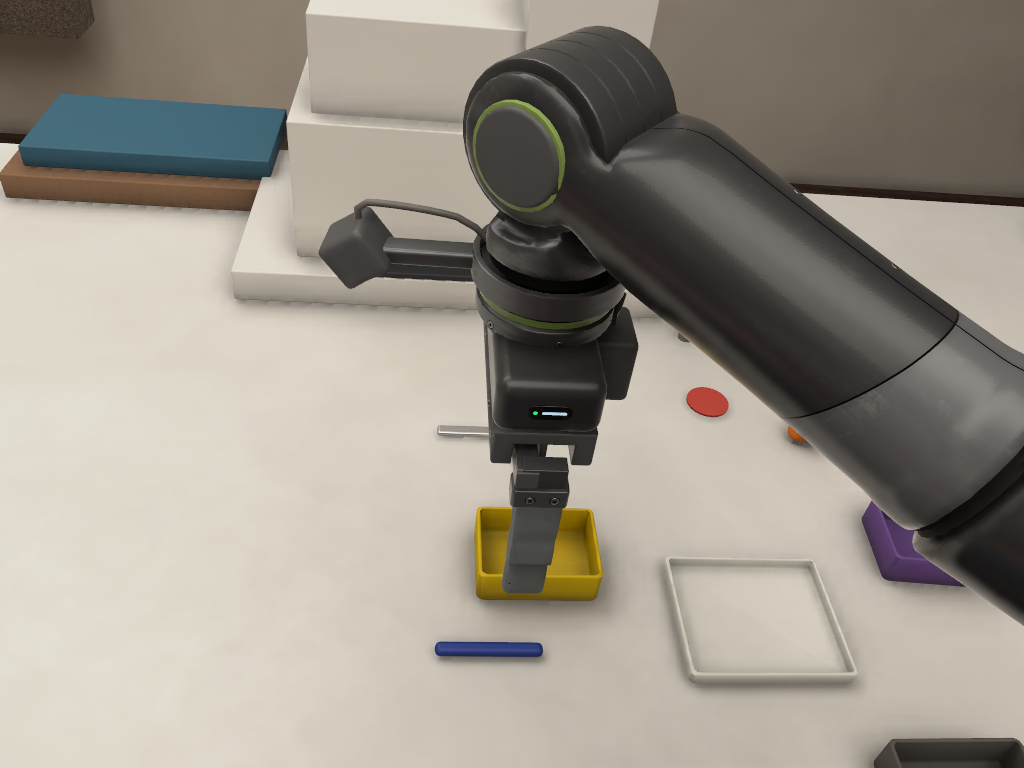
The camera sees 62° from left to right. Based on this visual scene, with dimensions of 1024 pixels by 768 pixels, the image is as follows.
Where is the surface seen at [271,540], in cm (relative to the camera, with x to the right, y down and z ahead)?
(-18.1, 11.8, 64.5)

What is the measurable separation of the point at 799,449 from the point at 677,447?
0.375ft

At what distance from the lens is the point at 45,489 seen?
66.0 centimetres

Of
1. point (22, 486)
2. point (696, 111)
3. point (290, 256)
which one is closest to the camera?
point (22, 486)

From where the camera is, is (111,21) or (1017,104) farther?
(1017,104)

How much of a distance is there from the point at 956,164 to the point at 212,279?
94.42 inches

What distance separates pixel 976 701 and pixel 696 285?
1.560 ft

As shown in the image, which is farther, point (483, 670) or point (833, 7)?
point (833, 7)

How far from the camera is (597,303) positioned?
36.0 centimetres

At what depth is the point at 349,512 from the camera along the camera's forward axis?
26.48 inches

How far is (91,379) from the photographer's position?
0.756 meters

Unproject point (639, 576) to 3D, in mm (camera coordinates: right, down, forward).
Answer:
(97, 147, 654)

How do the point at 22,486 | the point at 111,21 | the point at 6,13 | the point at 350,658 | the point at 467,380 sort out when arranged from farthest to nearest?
1. the point at 111,21
2. the point at 6,13
3. the point at 467,380
4. the point at 22,486
5. the point at 350,658

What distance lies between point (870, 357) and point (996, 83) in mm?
2580

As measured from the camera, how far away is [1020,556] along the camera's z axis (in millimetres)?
267

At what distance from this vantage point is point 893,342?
0.917ft

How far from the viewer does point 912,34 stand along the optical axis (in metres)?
2.284

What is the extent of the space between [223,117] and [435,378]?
0.483 metres

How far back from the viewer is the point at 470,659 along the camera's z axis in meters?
0.587

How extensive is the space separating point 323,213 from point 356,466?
27.2 centimetres

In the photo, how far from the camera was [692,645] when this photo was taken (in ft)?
1.999

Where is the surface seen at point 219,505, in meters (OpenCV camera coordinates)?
(-0.227, 0.094, 0.665)

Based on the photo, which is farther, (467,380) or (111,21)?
(111,21)
